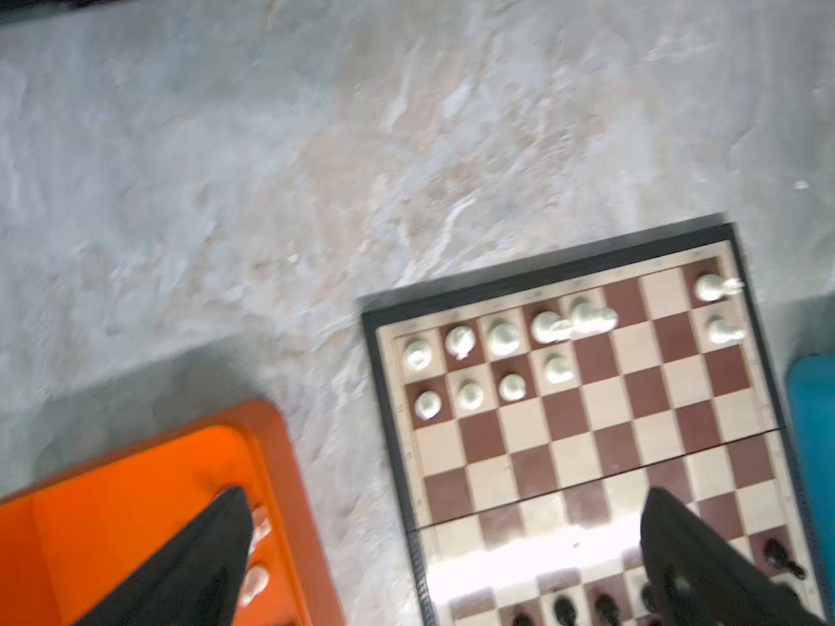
From the camera's view, which side of the gripper is the white pawn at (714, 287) on, left or right?
Answer:
Right.
For the longest reach from an image edge to the white pawn, should the arm enter from the right or left edge?
Answer:
Left.
